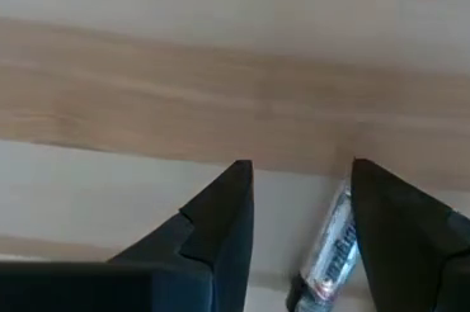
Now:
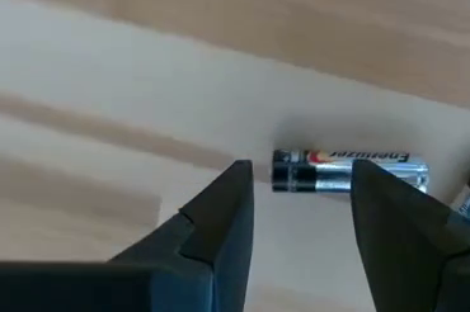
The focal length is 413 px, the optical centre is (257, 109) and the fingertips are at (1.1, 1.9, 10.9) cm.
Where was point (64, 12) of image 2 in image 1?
[15, 145]
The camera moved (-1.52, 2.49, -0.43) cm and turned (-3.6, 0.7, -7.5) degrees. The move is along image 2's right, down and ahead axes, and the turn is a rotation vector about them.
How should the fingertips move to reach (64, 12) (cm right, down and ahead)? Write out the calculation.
Same point in image 1: (15, 145)
Lens distortion: small
Corrected for the turn = (15, 145) rotated by (3.6, -0.7, 7.5) degrees = (7, 87)
Shift in y = 87 - 12 = 75 px
Pixels from centre = 87 - 109 = -22 px
Depth = (focal length · move down - pixels from centre · move ahead) / shift = (413 · 2.49 - (-22) · (-0.43)) / 75 = (1028.37 - 9.46) / 75 = 1018.91 / 75 = 13.6 cm
Right of the camera = (x - centre x) · depth / focal length = (64 - 257) · 13.6 / 413 = -6.4 cm
Down from the camera = (y - centre y) · depth / focal length = (12 - 109) · 13.6 / 413 = -3.2 cm
Offset = (right, down, depth) - fingertips = (-6.4, -3.2, 13.6) - (1.1, 1.9, 10.9) = (-7.5, -5.1, 2.7) cm
Would the fingertips close on that exact spot? no
